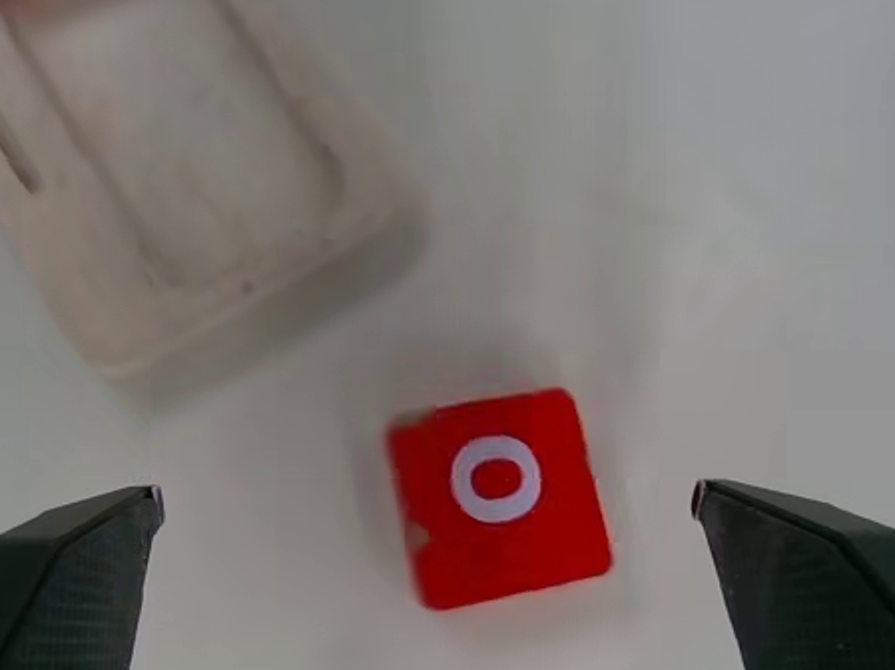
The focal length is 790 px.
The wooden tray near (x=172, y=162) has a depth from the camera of fifteen centimetres.
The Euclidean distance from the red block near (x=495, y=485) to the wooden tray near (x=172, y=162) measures nine centimetres.
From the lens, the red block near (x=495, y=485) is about thirteen centimetres away.
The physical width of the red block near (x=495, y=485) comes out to three centimetres.
